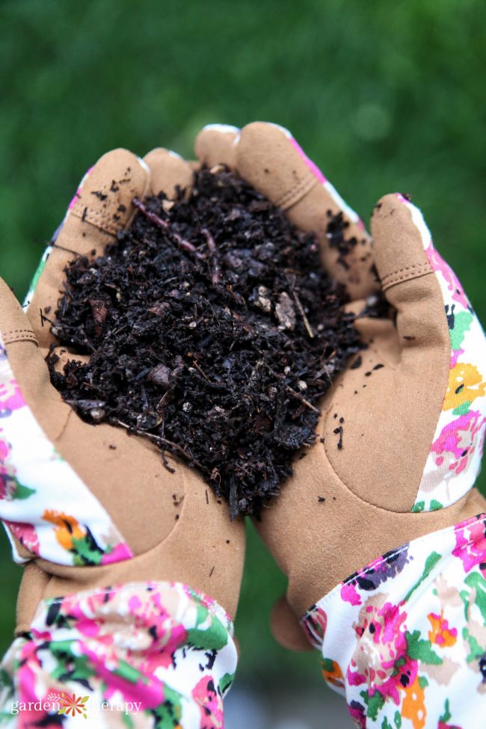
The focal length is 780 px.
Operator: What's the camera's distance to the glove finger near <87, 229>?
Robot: 13.9 in from the camera.
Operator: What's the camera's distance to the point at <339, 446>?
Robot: 13.3 in from the camera.
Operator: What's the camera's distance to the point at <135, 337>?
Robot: 13.0 in from the camera.
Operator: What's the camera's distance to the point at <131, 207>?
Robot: 14.3 in from the camera.
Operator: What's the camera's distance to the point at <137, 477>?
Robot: 12.2 in from the camera.
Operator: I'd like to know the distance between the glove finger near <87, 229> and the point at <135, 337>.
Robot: Looks like 2.4 in.
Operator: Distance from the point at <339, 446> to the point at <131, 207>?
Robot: I'd say 5.8 in.
